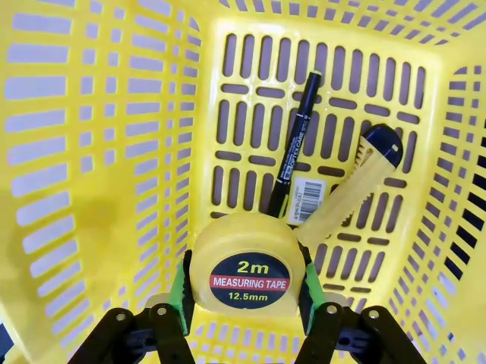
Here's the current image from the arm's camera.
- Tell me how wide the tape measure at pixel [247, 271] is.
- 5 cm
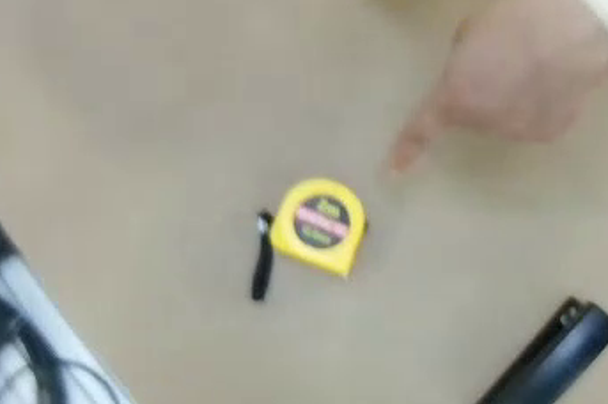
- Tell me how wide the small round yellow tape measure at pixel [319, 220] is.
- 6 cm
